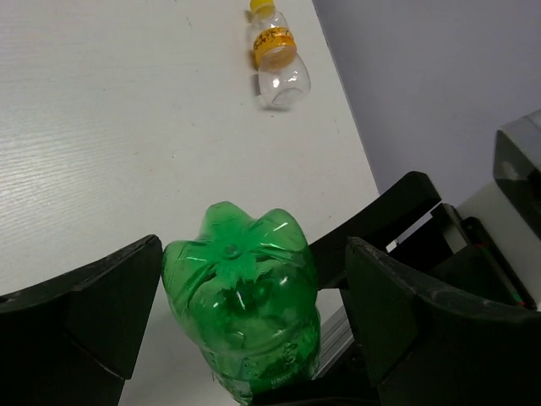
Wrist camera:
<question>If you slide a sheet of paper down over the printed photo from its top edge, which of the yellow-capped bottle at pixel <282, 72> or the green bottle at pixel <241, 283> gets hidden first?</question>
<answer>the yellow-capped bottle</answer>
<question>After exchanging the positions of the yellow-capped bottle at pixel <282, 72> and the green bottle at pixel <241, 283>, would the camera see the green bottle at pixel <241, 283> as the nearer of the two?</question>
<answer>no</answer>
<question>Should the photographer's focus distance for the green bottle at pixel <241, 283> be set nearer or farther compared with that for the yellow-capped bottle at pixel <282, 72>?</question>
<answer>nearer</answer>
